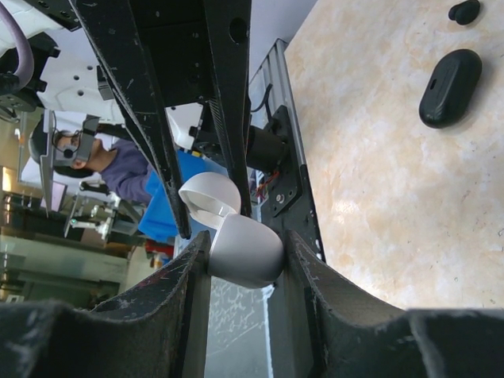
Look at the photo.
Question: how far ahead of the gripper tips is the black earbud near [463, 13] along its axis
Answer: Roughly 0.232 m.

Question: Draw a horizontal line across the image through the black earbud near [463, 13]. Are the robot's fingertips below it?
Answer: Yes.

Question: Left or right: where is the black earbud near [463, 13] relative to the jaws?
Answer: My answer: right.

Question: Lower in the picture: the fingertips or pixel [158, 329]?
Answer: Pixel [158, 329] is lower in the picture.

